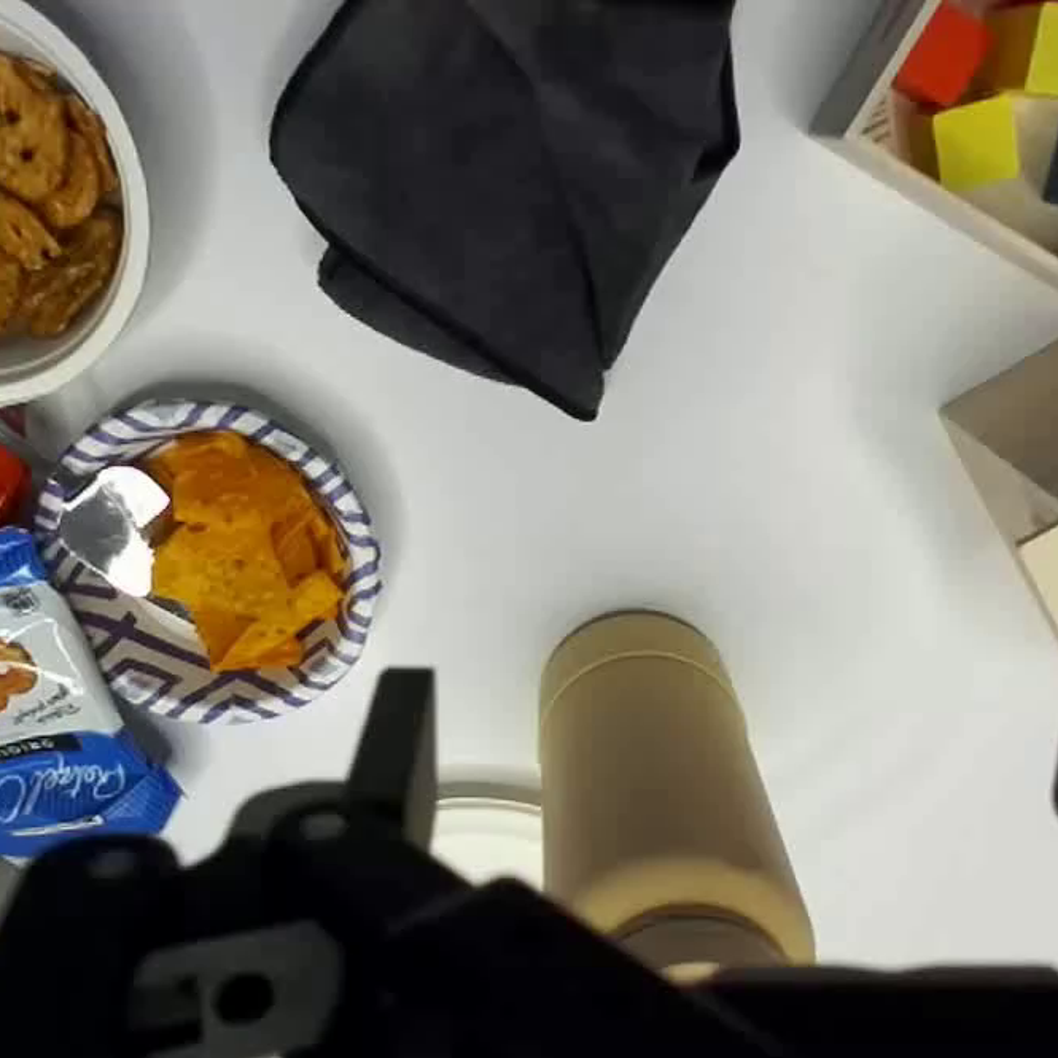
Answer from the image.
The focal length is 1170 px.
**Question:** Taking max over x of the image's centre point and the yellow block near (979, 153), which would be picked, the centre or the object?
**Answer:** the object

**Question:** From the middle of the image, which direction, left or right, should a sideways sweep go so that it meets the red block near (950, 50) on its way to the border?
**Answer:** right

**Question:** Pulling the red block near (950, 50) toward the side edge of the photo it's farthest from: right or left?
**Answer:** left

